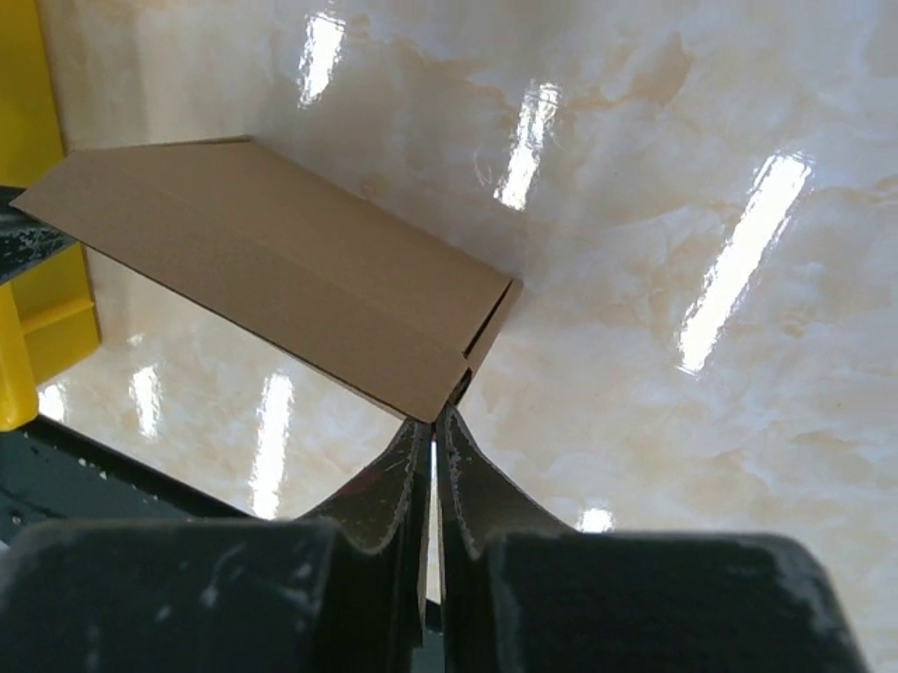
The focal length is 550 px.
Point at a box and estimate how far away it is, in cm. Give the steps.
Pixel: (387, 309)
Edge pixels: (92, 150), (482, 360)
Size in the image = sqrt((482 - 92)^2 + (360 - 150)^2) = 443 px
True size ≈ 12.7 cm
Distance from the camera = focal length * true size / size in the image = 550 * 12.7 / 443 = 15.8 cm
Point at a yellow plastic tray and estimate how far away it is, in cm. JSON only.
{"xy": [48, 318], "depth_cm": 25.6}
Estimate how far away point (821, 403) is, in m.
0.20
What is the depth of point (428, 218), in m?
0.22
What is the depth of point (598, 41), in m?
0.18
